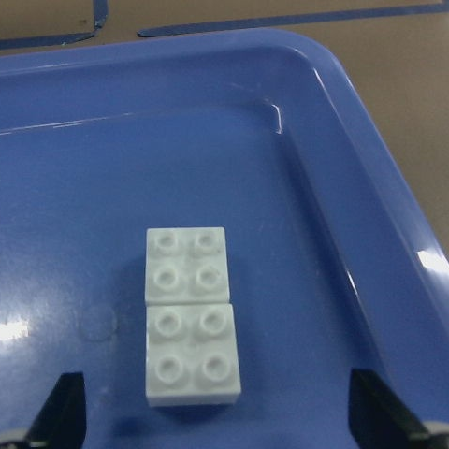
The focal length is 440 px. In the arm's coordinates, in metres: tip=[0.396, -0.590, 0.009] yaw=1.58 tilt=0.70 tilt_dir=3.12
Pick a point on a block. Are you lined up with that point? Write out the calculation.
Block: at (192, 360)
Going straight down, the gripper lands at: (214, 381)
Error right in the picture ≈ -0.009 m
Error up in the picture ≈ 0.003 m
Picture right, in the arm's axes = (cos(yaw), sin(yaw)) = (cos(1.58), sin(1.58)) = (-0.009, 1.000)
Picture up, in the arm's axes = (-sin(yaw), cos(yaw)) = (-1.000, -0.009)
Move = error right × picture right + error up × picture up = -0.009 × (-0.009, 1.000) + 0.003 × (-1.000, -0.009) = (-0.003, -0.009) m
Goal = tip + move = (0.396, -0.590) + (-0.003, -0.009) = (0.393, -0.599) m
Distance to move = √((-0.003)² + (-0.009)²) = 0.009 m
Lined up (within 0.02 m)? 0.009 < 0.02, so yes
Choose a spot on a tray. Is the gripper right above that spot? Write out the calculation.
Tray: at (32, 167)
Going straight down, the gripper lands at: (214, 381)
Error right in the picture ≈ -0.087 m
Error up in the picture ≈ 0.107 m
Picture right, in the arm's axes = (cos(yaw), sin(yaw)) = (cos(1.58), sin(1.58)) = (-0.009, 1.000)
Picture up, in the arm's axes = (-sin(yaw), cos(yaw)) = (-1.000, -0.009)
Move = error right × picture right + error up × picture up = -0.087 × (-0.009, 1.000) + 0.107 × (-1.000, -0.009) = (-0.106, -0.088) m
Goal = tip + move = (0.396, -0.590) + (-0.106, -0.088) = (0.290, -0.678) m
Distance to move = √((-0.106)² + (-0.088)²) = 0.138 m
Lined up (within 0.02 m)? 0.138 ≥ 0.02, so no
